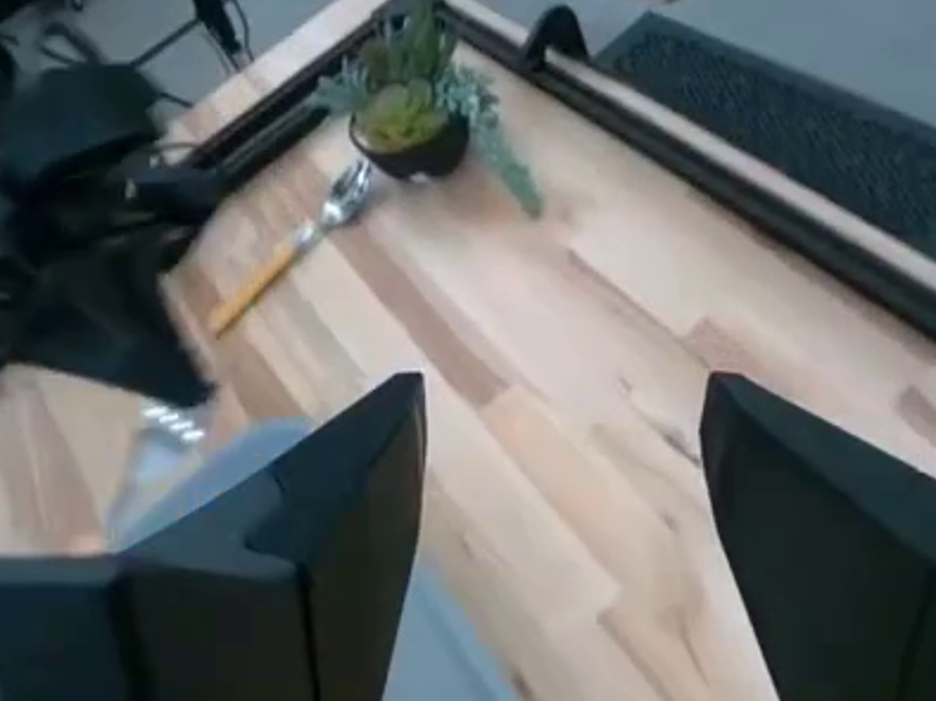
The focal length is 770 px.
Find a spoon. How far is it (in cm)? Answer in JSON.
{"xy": [352, 186], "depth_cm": 68.7}
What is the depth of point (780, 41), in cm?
185.0
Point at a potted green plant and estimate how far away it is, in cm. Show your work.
Location: (416, 103)
Edges: (386, 169), (494, 95)
Apparent span = √((494 − 386)² + (169 − 95)²) = 131 px
True span ≈ 11.0 cm
Distance from the camera = focal length × true span / apparent span = 770 × 11.0 / 131 = 64.7 cm
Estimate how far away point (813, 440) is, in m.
0.083
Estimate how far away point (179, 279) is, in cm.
70.8
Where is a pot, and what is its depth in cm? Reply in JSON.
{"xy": [426, 162], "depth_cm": 64.0}
